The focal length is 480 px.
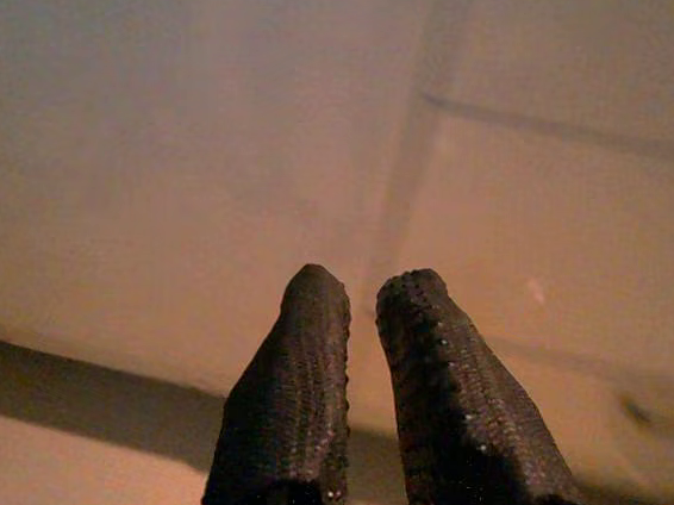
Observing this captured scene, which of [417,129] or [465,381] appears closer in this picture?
[465,381]

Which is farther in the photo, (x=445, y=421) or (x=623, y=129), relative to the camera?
(x=623, y=129)

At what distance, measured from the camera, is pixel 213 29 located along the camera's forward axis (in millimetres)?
334

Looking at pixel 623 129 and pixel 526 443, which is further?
pixel 623 129

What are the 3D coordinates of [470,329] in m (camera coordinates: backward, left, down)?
(-0.076, -0.021, 0.012)

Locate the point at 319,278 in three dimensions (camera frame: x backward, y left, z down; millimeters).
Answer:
(-91, 3, 5)

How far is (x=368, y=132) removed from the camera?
13.76 inches

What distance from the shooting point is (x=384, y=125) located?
34.1 cm

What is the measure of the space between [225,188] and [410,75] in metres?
0.22

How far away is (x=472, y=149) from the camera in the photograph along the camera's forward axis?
12.95 inches

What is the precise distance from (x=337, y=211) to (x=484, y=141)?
14.3cm

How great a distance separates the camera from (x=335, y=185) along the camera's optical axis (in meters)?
0.40

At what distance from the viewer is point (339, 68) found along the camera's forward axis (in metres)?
0.32

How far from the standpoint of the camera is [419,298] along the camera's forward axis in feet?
0.28

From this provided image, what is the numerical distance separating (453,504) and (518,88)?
27.8 cm

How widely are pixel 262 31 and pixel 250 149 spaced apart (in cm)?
10.7

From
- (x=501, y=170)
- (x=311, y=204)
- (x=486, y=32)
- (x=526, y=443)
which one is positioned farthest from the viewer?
(x=311, y=204)

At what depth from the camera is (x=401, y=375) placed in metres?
0.08

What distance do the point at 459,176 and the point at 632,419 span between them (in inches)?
12.70

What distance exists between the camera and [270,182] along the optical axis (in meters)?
0.43

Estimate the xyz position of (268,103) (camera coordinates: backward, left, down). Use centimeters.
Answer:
(-36.3, 5.2, -11.3)

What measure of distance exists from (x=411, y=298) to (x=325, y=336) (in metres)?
0.02

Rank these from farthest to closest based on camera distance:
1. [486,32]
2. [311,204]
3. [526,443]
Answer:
[311,204] → [486,32] → [526,443]
